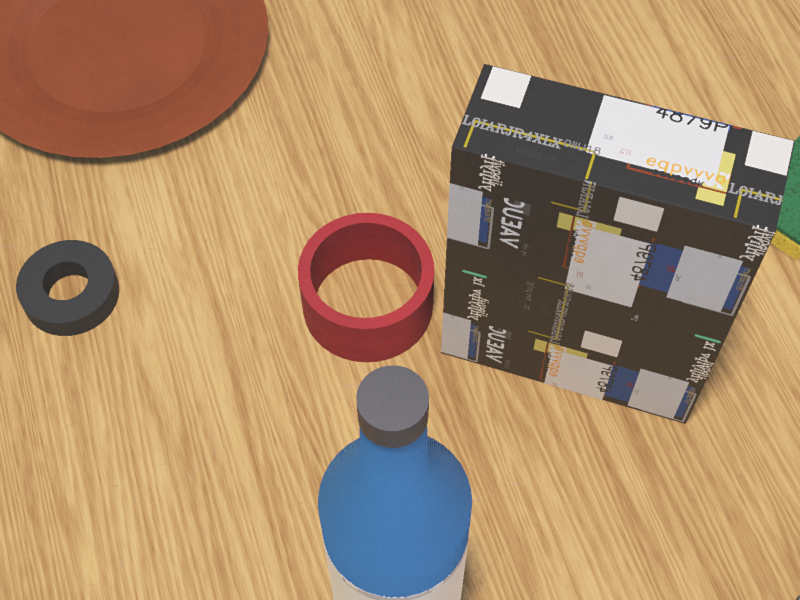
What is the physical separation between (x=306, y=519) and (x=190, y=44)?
0.417 meters

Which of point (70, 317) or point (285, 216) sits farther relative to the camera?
point (285, 216)

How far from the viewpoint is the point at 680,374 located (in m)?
0.773

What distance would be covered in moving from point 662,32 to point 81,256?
497 millimetres

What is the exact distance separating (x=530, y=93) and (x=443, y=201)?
256 mm

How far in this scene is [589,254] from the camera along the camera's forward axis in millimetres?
694

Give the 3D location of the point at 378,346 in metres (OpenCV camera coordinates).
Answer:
(-0.015, 0.032, 0.833)

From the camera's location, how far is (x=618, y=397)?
825 mm

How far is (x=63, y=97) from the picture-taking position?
3.172 ft

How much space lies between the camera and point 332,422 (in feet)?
2.718

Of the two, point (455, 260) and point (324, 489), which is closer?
point (324, 489)

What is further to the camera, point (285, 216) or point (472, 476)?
point (285, 216)

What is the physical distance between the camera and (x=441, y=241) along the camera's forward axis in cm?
90.2

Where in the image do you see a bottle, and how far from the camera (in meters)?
(395, 500), 0.555 meters

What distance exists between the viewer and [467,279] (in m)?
0.760

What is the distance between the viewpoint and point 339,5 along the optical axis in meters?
1.020

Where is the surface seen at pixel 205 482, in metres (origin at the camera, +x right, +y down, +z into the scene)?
(-0.128, 0.120, 0.807)
